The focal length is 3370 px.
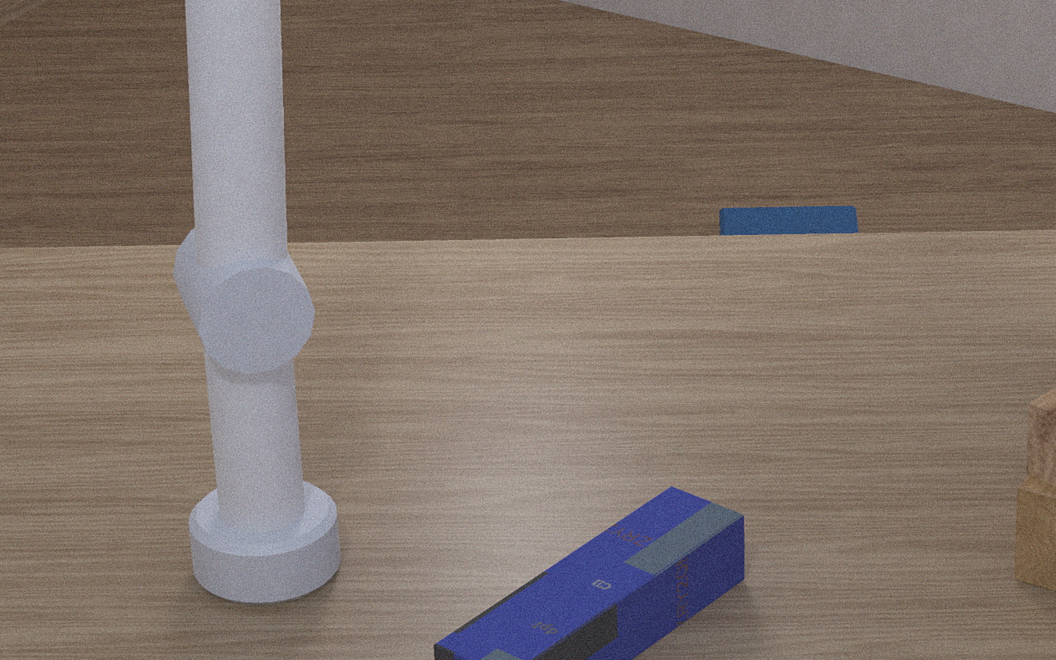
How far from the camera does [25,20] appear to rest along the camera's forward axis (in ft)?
15.505

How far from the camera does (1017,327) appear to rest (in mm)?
1889

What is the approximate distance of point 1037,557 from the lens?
5.398 feet

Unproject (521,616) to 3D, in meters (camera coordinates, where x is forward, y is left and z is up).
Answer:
(1.578, 0.003, -0.134)

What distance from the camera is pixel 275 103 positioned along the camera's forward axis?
1.564 m

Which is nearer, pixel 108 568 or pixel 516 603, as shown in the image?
pixel 516 603

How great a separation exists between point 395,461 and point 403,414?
50 mm

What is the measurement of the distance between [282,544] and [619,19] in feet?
10.024

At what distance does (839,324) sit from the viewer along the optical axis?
189.9 cm

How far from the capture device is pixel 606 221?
4.104m

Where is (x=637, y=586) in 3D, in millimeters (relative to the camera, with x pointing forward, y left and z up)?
(1597, -52, -122)

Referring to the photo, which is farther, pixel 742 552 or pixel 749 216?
pixel 749 216

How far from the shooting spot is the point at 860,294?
192.9 centimetres

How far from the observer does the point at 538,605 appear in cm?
158.6

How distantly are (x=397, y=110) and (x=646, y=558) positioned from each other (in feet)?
9.284

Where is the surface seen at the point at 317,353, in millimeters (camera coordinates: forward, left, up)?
(1892, 118, -13)

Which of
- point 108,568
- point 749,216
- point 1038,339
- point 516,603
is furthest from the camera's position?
point 749,216

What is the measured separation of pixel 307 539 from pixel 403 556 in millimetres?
65

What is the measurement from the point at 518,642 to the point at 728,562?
14.3 cm

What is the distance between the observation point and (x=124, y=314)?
1.942m

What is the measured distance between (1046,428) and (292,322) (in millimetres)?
366

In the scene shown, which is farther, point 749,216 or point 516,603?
point 749,216

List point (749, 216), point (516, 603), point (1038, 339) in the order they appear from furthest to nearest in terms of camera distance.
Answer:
point (749, 216) > point (1038, 339) > point (516, 603)
